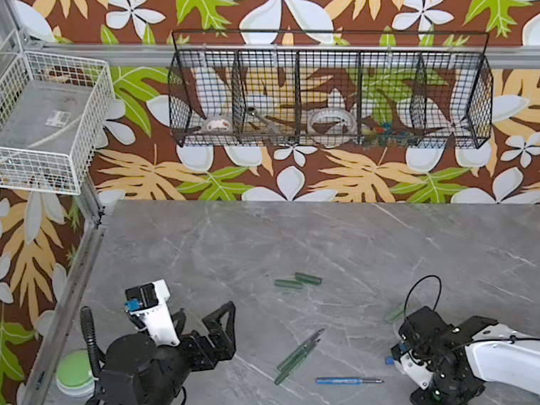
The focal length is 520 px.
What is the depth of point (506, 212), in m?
1.243
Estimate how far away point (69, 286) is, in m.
1.151
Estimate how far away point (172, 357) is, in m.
0.688
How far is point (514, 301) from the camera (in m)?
1.073
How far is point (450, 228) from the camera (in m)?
1.203
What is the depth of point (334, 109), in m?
1.006
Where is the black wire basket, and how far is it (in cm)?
(240, 92), 98.7 cm
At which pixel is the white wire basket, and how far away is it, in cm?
(35, 121), 87.1 cm
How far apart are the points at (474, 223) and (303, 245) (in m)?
0.409
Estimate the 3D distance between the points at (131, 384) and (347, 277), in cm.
60.9
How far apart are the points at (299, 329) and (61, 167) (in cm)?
50.8
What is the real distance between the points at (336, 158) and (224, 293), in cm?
38.5
